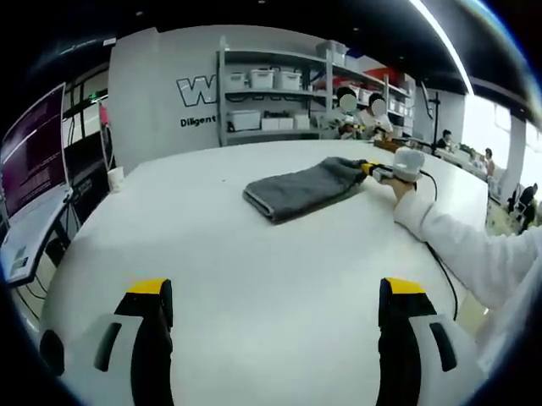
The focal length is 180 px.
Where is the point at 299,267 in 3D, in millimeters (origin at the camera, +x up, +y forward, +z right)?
(-91, 239, 36)

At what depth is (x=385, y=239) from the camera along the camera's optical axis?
276mm

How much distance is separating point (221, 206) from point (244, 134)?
6.503ft

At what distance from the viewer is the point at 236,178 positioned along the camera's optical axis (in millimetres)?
545

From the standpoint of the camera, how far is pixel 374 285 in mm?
196

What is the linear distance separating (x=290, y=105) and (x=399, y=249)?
2.977m

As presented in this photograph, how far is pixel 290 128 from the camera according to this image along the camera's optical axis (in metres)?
2.490

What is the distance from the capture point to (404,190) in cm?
31.8

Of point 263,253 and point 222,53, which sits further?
point 222,53

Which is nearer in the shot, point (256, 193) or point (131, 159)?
point (256, 193)

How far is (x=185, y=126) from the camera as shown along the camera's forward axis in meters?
2.235

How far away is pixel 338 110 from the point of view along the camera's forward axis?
161.2cm

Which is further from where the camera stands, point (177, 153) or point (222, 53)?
point (177, 153)

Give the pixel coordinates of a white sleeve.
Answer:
[466,254]

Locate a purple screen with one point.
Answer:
[35,148]

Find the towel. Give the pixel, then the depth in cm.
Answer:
(300, 188), 41.9 cm

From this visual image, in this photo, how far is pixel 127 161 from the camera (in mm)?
1974

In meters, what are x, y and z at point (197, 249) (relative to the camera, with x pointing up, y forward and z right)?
(-0.077, 0.271, -0.125)

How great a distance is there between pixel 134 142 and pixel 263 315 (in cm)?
285.1

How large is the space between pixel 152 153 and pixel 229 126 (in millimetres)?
1224
